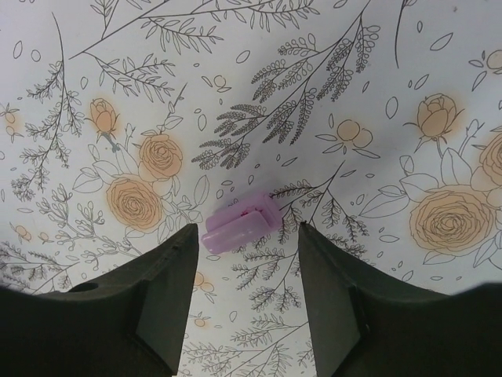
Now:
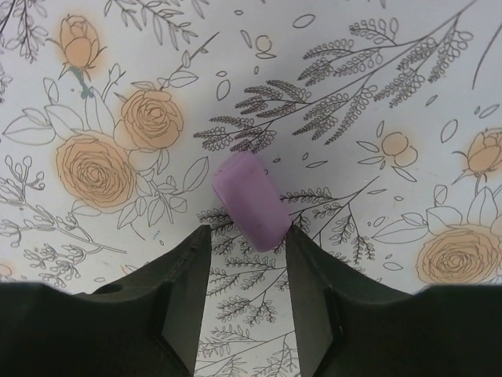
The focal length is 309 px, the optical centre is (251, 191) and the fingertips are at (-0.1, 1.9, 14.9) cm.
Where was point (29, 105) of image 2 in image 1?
[83, 165]
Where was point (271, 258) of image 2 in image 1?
[279, 248]
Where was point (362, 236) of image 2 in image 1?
[350, 215]
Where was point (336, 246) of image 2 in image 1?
[330, 228]
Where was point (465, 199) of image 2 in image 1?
[433, 163]
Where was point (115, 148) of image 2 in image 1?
[142, 183]
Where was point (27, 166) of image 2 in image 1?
[91, 209]
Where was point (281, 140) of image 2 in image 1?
[256, 149]
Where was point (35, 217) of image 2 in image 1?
[104, 245]
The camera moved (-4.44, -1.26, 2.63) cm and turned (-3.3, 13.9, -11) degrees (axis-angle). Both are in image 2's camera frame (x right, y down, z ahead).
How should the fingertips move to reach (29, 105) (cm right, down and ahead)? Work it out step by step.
In image 1: (83, 165)
Lens distortion: small
Without the rotation = (83, 165) rotated by (3.3, -13.9, 11) degrees = (-21, 94)
Disparity in x = -21 - 29 = -50 px
Pixels from centre = -21 - 251 = -272 px
Depth = (focal length * move right - pixels from centre * move ahead) / disparity = (309 * (-4.44) - (-272) * 2.63) / (-50) = (-1371.96 - (-715.36)) / (-50) = -656.6 / (-50) = 13.1 cm
Right of the camera = (x - centre x) * depth / focal length = (29 - 251) * 13.1 / 309 = -9.4 cm
Down from the camera = (y - centre y) * depth / focal length = (105 - 191) * 13.1 / 309 = -3.6 cm
From the fingertips = (right, down, depth) - fingertips = (-9.4, -3.6, 13.1) - (-0.1, 1.9, 14.9) = (-9.3, -5.5, -1.8) cm
Between the fingers? no
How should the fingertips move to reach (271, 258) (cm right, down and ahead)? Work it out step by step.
In image 1: (279, 248)
Lens distortion: small
Without the rotation = (279, 248) rotated by (3.3, -13.9, 11) degrees = (194, 227)
Disparity in x = 194 - 271 = -77 px
Pixels from centre = 194 - 251 = -57 px
Depth = (focal length * move right - pixels from centre * move ahead) / disparity = (309 * (-4.44) - (-57) * 2.63) / (-77) = (-1371.96 - (-149.91)) / (-77) = -1222.05 / (-77) = 15.9 cm
Right of the camera = (x - centre x) * depth / focal length = (271 - 251) * 15.9 / 309 = 1.0 cm
Down from the camera = (y - centre y) * depth / focal length = (258 - 191) * 15.9 / 309 = 3.4 cm
From the fingertips = (right, down, depth) - fingertips = (1.0, 3.4, 15.9) - (-0.1, 1.9, 14.9) = (1.1, 1.5, 1.0) cm
Between the fingers? maybe
